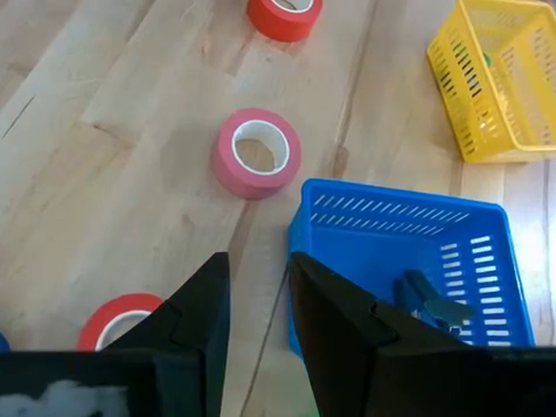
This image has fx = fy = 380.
Grasp planning: width of the pink tape roll at x=252, y=123?
Options: 92 millimetres | 60 millimetres
60 millimetres

what depth is the red tape roll at x=133, y=304 at
Options: 215 millimetres | 538 millimetres | 340 millimetres
215 millimetres

The pink tape roll at x=252, y=123 to the red tape roll at x=133, y=304, how far?
Options: 284 millimetres | 78 millimetres | 148 millimetres | 542 millimetres
148 millimetres

Estimate depth: the pink tape roll at x=252, y=123.
Options: 75 millimetres | 143 millimetres | 276 millimetres | 39 millimetres
276 millimetres

